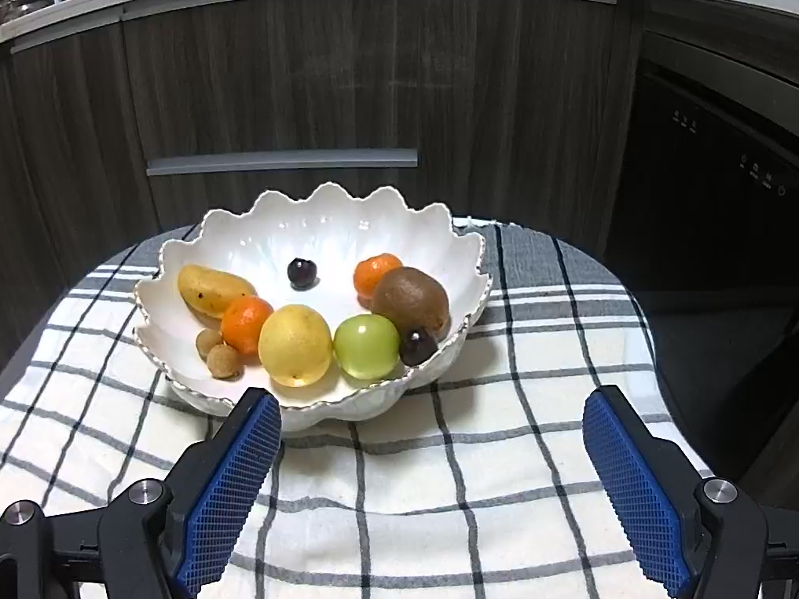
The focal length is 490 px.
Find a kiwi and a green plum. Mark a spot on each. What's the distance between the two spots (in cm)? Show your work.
Kiwi: pixel (408, 297), depth ~ 35.6 cm
Green plum: pixel (364, 343), depth ~ 32.7 cm
Difference in the image plane ~ 4.1 cm
Depth difference = 35.6 - 32.7 = 2.9 cm
Straight-line distance = sqrt(difference in the image plane**2 + depth difference**2) = sqrt(4.1**2 + 2.9**2) = 5.0 cm
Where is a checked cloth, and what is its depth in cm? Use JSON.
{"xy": [434, 570], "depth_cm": 23.0}
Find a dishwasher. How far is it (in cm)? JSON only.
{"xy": [753, 198], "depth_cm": 47.9}
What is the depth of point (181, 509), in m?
0.067
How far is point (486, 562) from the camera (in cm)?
23.4
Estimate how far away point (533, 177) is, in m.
0.938
